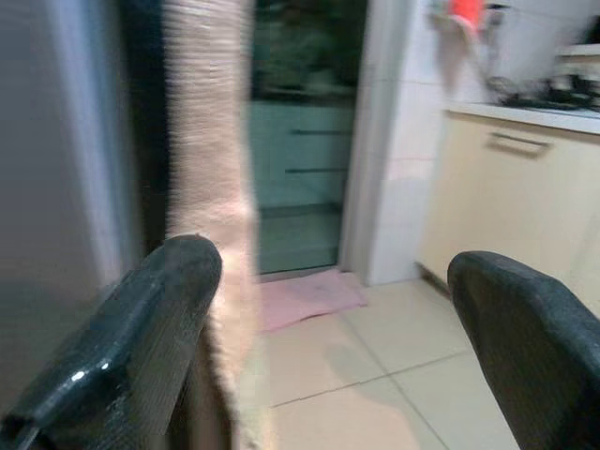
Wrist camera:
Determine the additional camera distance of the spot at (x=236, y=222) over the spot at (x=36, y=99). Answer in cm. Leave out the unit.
3.9

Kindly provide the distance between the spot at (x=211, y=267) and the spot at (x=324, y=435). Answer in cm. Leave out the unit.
93.9

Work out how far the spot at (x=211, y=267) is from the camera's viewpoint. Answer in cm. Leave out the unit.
9.4

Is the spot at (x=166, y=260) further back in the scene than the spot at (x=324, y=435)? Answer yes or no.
No.

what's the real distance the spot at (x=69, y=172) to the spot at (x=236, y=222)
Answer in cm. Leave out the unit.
5.3

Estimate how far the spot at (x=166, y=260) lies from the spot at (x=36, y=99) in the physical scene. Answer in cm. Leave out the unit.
5.7

